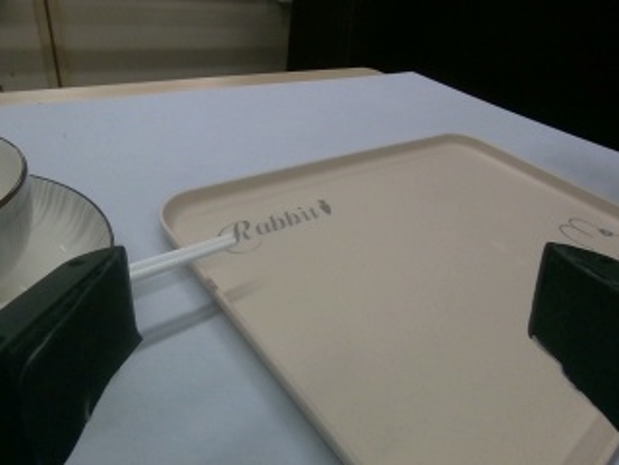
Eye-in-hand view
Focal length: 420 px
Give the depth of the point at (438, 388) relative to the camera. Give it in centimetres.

Approximately 21.1 centimetres.

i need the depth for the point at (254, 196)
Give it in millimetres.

Approximately 323 millimetres.

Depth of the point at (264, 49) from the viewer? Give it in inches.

Approximately 77.7 inches.

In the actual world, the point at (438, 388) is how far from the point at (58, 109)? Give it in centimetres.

Approximately 41.3 centimetres.

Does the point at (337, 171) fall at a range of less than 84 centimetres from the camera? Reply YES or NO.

YES.

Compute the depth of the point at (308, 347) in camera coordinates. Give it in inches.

Approximately 8.5 inches.

